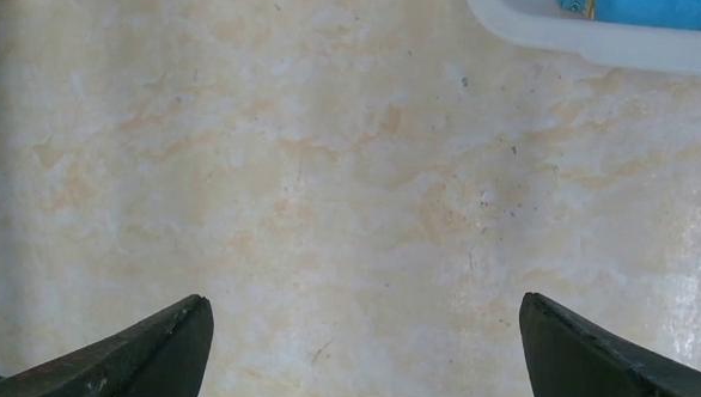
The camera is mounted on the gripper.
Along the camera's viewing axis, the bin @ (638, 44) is 0.216 metres out.
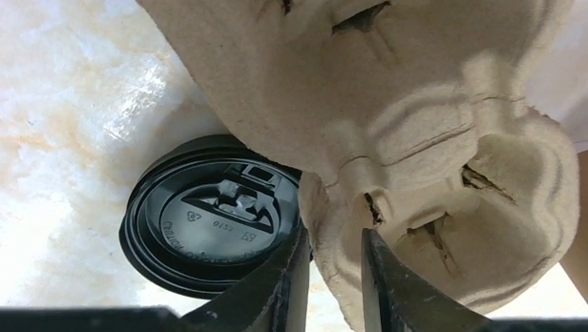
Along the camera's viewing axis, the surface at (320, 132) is 0.130 metres out.
